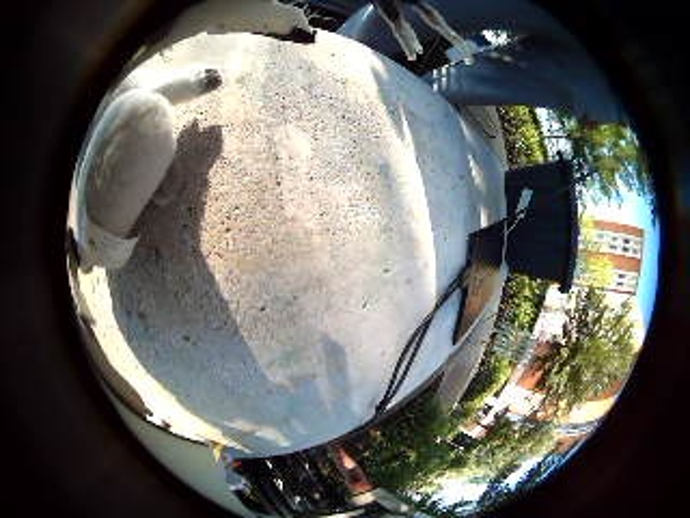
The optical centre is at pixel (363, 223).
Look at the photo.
From where the picture was taken, pixel 412,275 is about 17.6 centimetres away.
Going straight from pixel 311,296 to pixel 311,186 covers 8.0 centimetres.
From the camera, pixel 443,346 is more distant than pixel 399,150 by 11.3 centimetres.
Relative to the camera, pixel 462,301 sits at a depth of 26.7 centimetres.
Given pixel 311,296 and pixel 430,370, the farther one from the lens is pixel 430,370.
Looking through the camera, pixel 311,186 is about 11.0 centimetres away.
